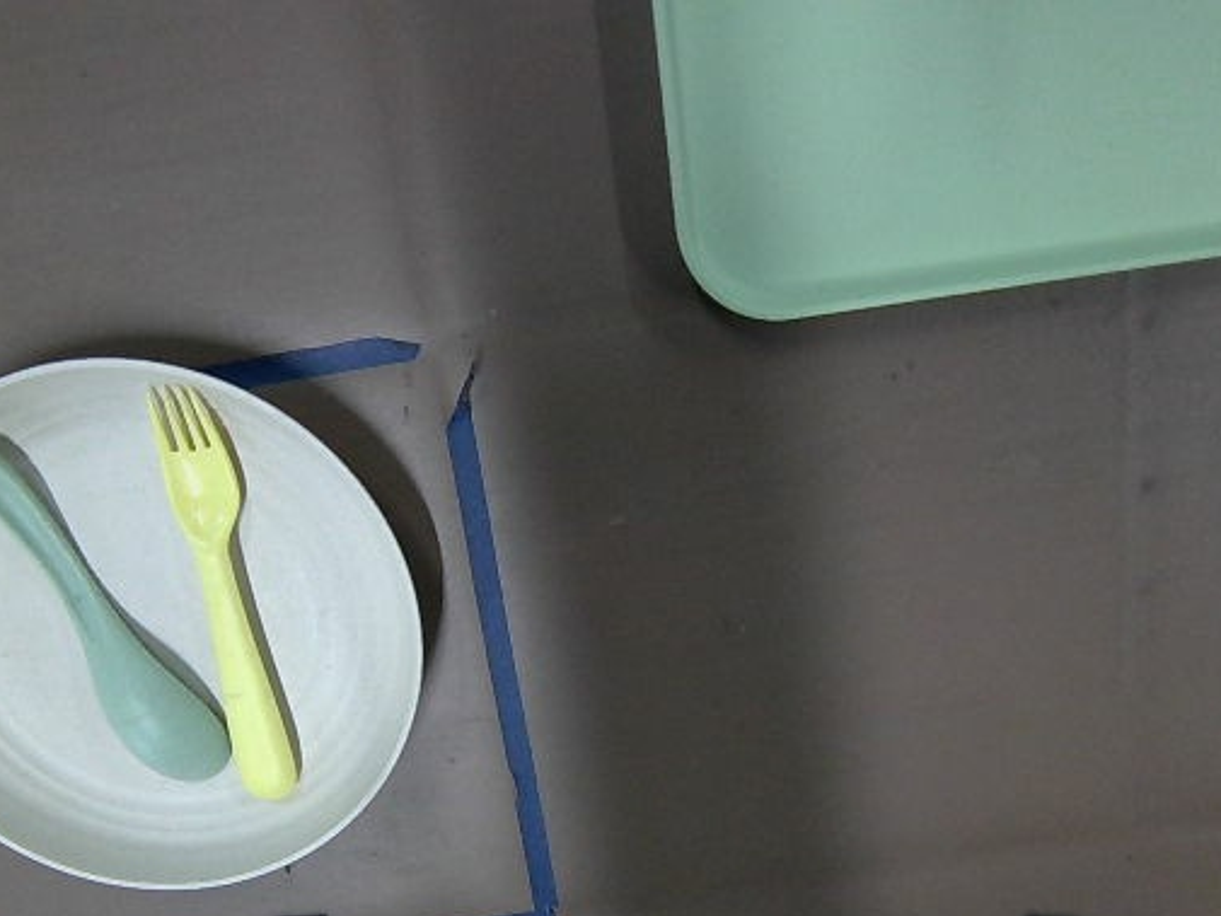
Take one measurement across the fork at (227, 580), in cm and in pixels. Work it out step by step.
Physical size ≈ 16.0 cm
Endpoints: (179, 388), (281, 796)
Size in the image = sqrt((281 - 179)^2 + (796 - 388)^2) = 421 px
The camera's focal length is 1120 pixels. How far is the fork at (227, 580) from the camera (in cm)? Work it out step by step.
Depth = focal length * physical size / size in the image = 1120 * 16.0 / 421 = 42.6 cm
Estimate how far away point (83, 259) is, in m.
0.390
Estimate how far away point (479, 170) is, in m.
0.382
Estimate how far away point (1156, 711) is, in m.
0.446
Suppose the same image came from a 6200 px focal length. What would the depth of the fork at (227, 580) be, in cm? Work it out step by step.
Depth = focal length * physical size / size in the image = 6200 * 16.0 / 421 = 235.6 cm
